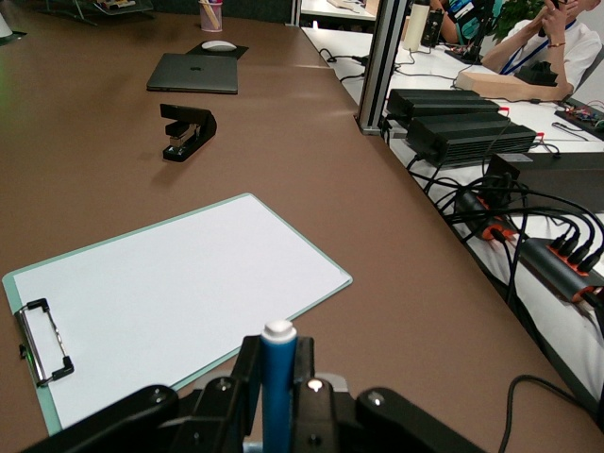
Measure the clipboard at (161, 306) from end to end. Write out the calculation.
Real size ≈ 30.1 cm
Edges: (37, 351), (319, 250)
Apparent size = √((319 - 37)² + (351 - 250)²) = 300 px
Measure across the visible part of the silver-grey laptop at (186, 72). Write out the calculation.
Real size ≈ 21.1 cm
Edges: (154, 71), (237, 75)
Apparent size = √((237 - 154)² + (75 - 71)²) = 83 px
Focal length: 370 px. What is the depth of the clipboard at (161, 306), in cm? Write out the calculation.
Depth = focal length · real size / apparent size = 370 · 30.1 / 300 = 37.1 cm
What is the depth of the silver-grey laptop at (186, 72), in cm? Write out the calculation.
Depth = focal length · real size / apparent size = 370 · 21.1 / 83 = 94.1 cm
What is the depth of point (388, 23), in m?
0.682
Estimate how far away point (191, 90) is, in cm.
86.9
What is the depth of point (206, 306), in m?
0.374
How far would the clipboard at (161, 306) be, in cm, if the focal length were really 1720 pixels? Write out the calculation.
Depth = focal length · real size / apparent size = 1720 · 30.1 / 300 = 172.6 cm
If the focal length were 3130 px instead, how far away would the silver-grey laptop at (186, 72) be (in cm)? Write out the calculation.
Depth = focal length · real size / apparent size = 3130 · 21.1 / 83 = 795.7 cm
